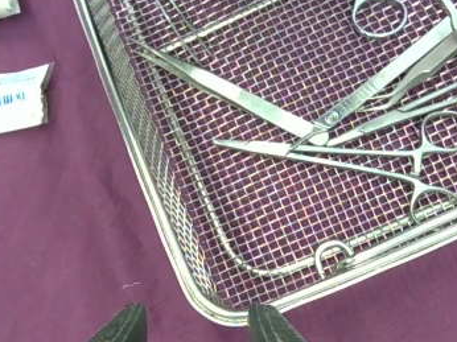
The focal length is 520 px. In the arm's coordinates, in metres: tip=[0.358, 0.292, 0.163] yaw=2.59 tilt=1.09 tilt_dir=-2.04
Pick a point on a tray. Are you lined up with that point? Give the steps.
Tray: pixel (258, 230)
Spot straight below the gripper: (229, 326)
Error right in the picture ≈ 0.008 m
Error up in the picture ≈ 0.057 m
Picture right, in the arm's axes = (cos(yaw), sin(yaw)) = (cos(2.59), sin(2.59)) = (-0.852, 0.524)
Picture up, in the arm's axes = (-sin(yaw), cos(yaw)) = (-0.524, -0.852)
Move = error right × picture right + error up × picture up = 0.008 × (-0.852, 0.524) + 0.057 × (-0.524, -0.852) = (-0.037, -0.044) m
Target = tip + move = (0.358, 0.292) + (-0.037, -0.044) = (0.321, 0.248) m
Length of the move = √((-0.037)² + (-0.044)²) = 0.057 m
Lined up (within 0.02 m)? 0.057 ≥ 0.02, so no
